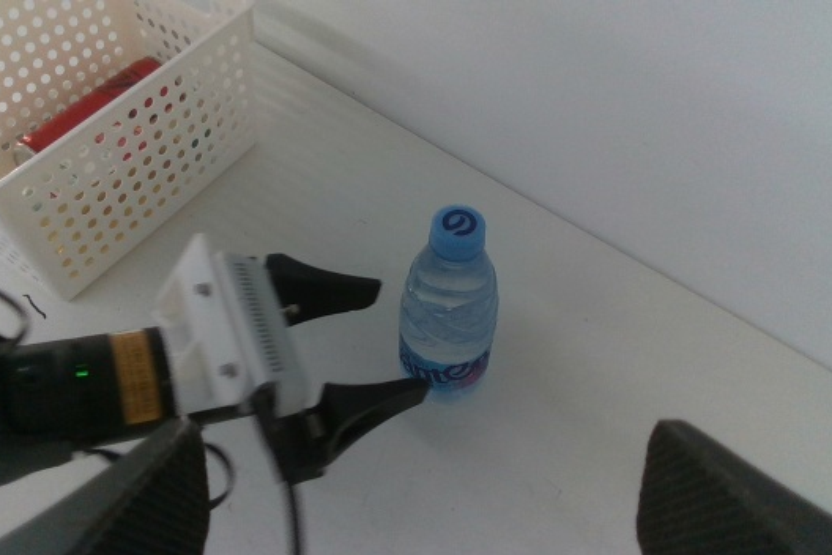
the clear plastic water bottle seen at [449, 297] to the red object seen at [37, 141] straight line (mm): 399
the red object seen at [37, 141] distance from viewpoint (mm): 602
